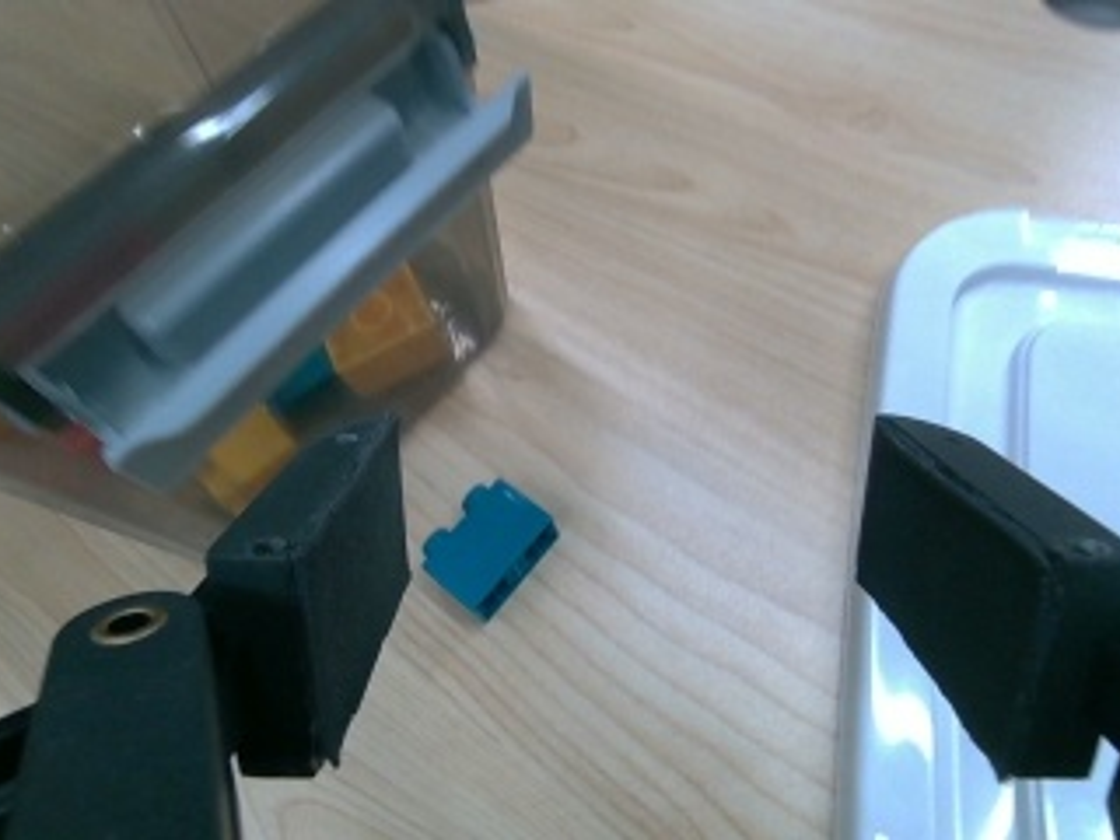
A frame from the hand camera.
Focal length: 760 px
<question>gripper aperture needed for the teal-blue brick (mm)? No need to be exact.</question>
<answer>roughly 32 mm</answer>
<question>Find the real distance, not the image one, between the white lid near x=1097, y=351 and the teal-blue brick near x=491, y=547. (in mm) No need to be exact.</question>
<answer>roughly 174 mm</answer>
